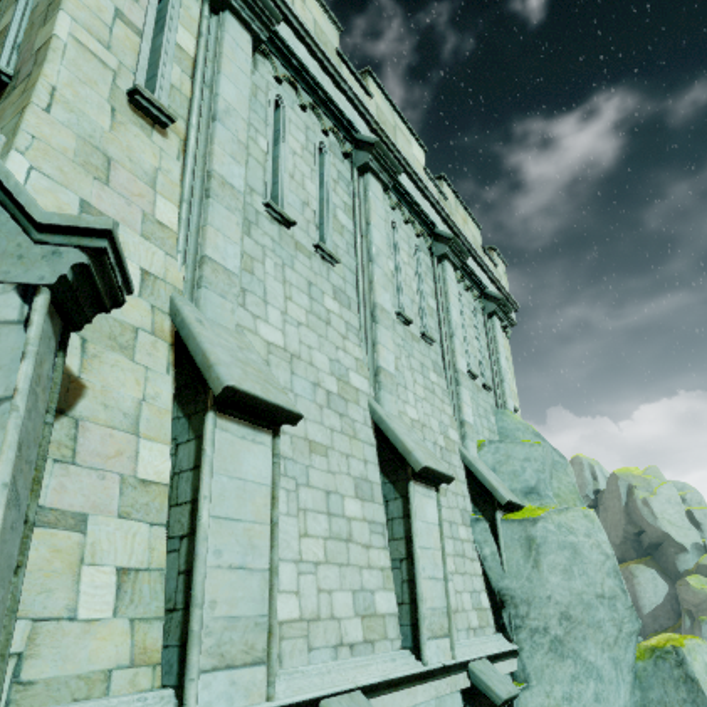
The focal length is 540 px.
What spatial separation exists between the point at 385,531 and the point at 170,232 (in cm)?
433

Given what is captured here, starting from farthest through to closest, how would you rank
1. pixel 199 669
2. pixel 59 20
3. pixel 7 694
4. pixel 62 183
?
pixel 59 20
pixel 62 183
pixel 199 669
pixel 7 694

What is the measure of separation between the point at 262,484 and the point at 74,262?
7.74ft

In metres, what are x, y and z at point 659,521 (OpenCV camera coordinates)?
(26.15, 14.46, 45.13)

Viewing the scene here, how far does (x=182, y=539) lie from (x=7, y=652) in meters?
1.45

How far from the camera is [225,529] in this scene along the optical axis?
13.4 ft

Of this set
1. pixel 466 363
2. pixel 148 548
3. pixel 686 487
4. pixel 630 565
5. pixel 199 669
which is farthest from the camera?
pixel 686 487

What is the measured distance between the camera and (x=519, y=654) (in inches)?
325

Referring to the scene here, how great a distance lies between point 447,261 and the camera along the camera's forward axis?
12195mm

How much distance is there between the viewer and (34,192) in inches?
166

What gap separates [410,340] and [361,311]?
5.99 feet

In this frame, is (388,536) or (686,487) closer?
(388,536)

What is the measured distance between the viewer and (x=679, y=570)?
143ft

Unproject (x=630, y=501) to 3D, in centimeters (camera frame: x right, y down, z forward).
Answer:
(2502, 1345, 4772)

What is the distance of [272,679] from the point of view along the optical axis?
4.00m

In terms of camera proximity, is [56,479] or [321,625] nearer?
[56,479]

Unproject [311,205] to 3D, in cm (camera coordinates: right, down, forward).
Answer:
(-62, -217, 812)

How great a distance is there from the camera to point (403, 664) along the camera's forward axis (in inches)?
227

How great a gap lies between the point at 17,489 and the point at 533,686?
8260 millimetres

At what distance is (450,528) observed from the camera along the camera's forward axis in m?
8.50

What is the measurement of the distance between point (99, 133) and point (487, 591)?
8.43m

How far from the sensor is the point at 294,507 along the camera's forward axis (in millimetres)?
5430
